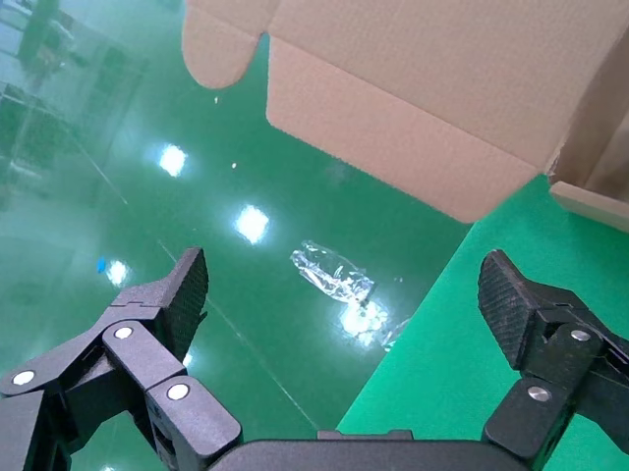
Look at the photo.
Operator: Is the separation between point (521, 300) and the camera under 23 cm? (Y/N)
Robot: Y
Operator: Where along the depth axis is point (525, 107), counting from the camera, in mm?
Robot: It's roughly 212 mm from the lens.
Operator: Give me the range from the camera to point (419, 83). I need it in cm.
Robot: About 21.4 cm from the camera.
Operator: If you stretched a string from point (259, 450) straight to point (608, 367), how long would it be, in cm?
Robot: Looks like 8.7 cm.
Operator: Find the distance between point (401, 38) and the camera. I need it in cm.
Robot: Close to 21.1 cm.
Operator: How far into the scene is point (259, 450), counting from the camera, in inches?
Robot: The depth is 2.7 in.
